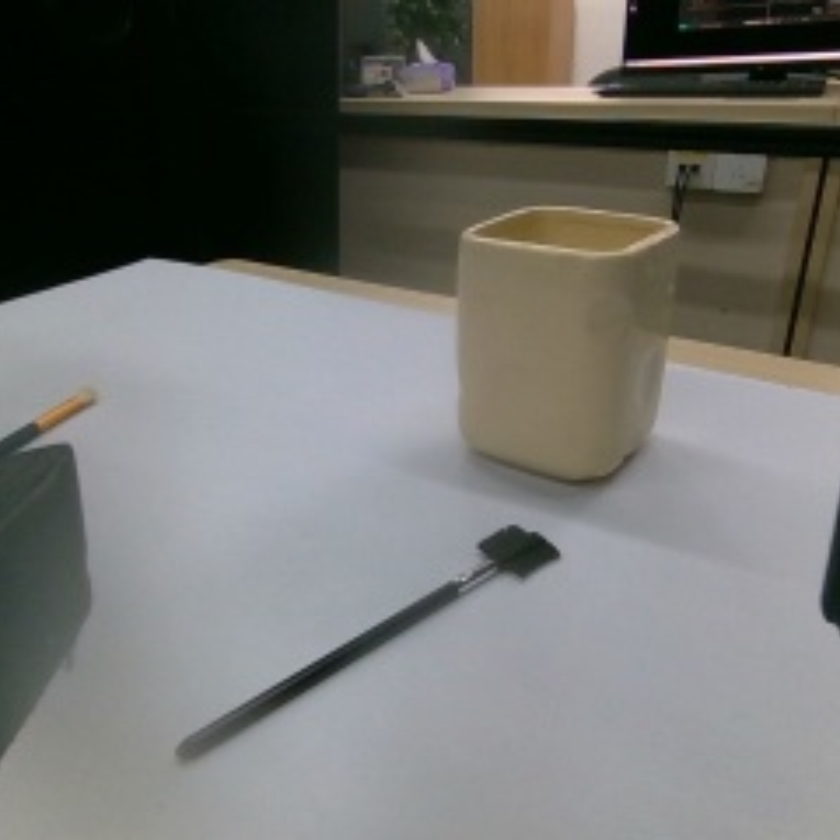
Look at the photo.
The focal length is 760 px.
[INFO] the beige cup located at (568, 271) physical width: 3.6 in.
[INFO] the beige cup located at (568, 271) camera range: 12.1 in.
